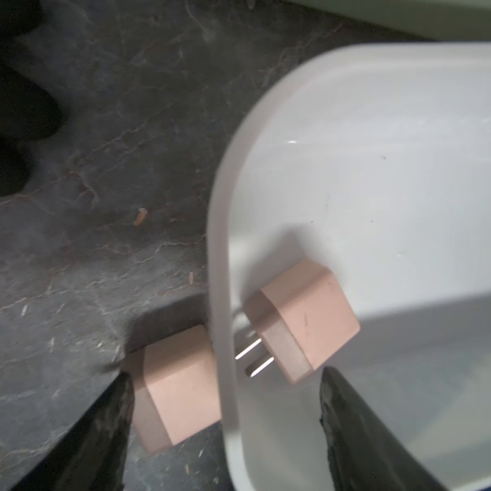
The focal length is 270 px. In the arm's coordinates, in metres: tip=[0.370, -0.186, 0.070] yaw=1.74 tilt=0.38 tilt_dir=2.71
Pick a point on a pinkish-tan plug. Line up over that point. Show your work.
Pinkish-tan plug: at (172, 369)
Where the gripper would land: (222, 394)
Gap right in the picture: about -0.016 m
Gap up in the picture: about -0.008 m, after correcting for the viewing angle (in raw pixels, the point is above the landing spot)
Picture right, in the arm's axes = (cos(yaw), sin(yaw)) = (cos(1.74), sin(1.74)) = (-0.168, 0.986)
Picture up, in the arm's axes = (-sin(yaw), cos(yaw)) = (-0.986, -0.168)
Move = gap right * picture right + gap up * picture up = -0.016 * (-0.168, 0.986) + (-0.008) * (-0.986, -0.168) = (0.011, -0.014) m
Goal = tip + move = (0.370, -0.186) + (0.011, -0.014) = (0.381, -0.200) m
Length of the move = sqrt(0.011^2 + (-0.014)^2) = 0.018 m
Lined up before the move (within 0.02 m)? 0.018 < 0.02, so yes
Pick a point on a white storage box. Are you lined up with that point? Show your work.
White storage box: at (417, 166)
Where the gripper would land: (222, 394)
Gap right in the picture: about 0.121 m
Gap up in the picture: about 0.078 m
Picture right, in the arm's axes = (cos(yaw), sin(yaw)) = (cos(1.74), sin(1.74)) = (-0.168, 0.986)
Picture up, in the arm's axes = (-sin(yaw), cos(yaw)) = (-0.986, -0.168)
Move = gap right * picture right + gap up * picture up = 0.121 * (-0.168, 0.986) + 0.078 * (-0.986, -0.168) = (-0.097, 0.106) m
Goal = tip + move = (0.370, -0.186) + (-0.097, 0.106) = (0.273, -0.080) m
Length of the move = sqrt((-0.097)^2 + 0.106^2) = 0.144 m
Lined up (within 0.02 m)? 0.144 >= 0.02, so no
